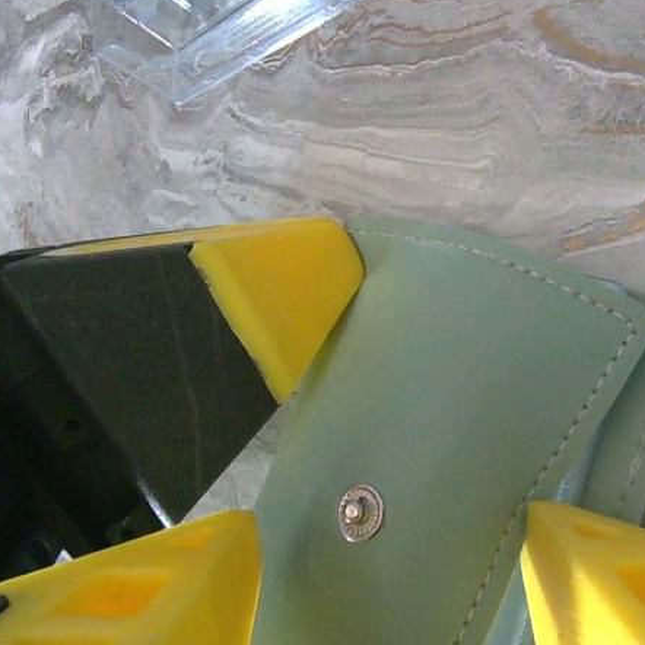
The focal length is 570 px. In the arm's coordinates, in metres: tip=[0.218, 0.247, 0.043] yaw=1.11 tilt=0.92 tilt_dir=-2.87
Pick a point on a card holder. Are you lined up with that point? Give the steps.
Card holder: pixel (470, 362)
Where the gripper would land if it went straight down: (437, 523)
Offset right in the picture ≈ 0.005 m
Offset up in the picture ≈ 0.030 m
Picture right, in the arm's axes = (cos(yaw), sin(yaw)) = (cos(1.11), sin(1.11)) = (0.445, 0.896)
Picture up, in the arm's axes = (-sin(yaw), cos(yaw)) = (-0.896, 0.445)
Move = offset right * picture right + offset up * picture up = 0.005 * (0.445, 0.896) + 0.030 * (-0.896, 0.445) = (-0.025, 0.018) m
Goal = tip + move = (0.218, 0.247) + (-0.025, 0.018) = (0.193, 0.265) m
Distance to move = sqrt((-0.025)^2 + 0.018^2) = 0.031 m
Lined up (within 0.02 m)? 0.031 >= 0.02, so no
